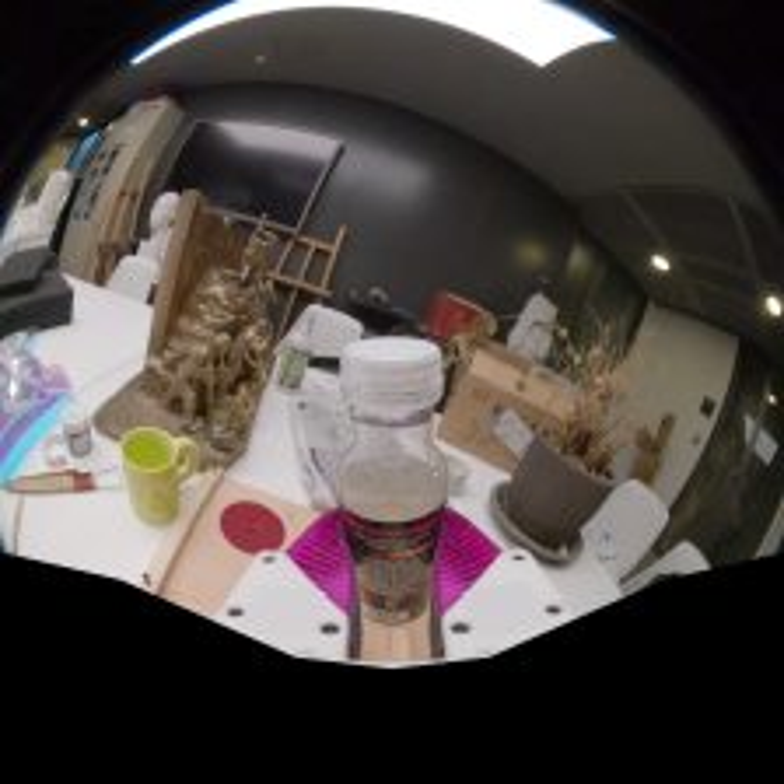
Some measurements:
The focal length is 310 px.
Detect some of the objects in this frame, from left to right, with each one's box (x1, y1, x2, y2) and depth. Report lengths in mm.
- yellow-green mug: [122, 427, 200, 525], 293 mm
- bronze sculpture: [140, 228, 276, 452], 428 mm
- wooden board: [161, 476, 430, 662], 250 mm
- black television: [164, 119, 343, 234], 1703 mm
- wooden easel: [266, 228, 346, 343], 2142 mm
- cardboard box: [438, 346, 574, 472], 793 mm
- gray plant pot: [504, 434, 612, 550], 493 mm
- white chair: [581, 480, 668, 581], 1000 mm

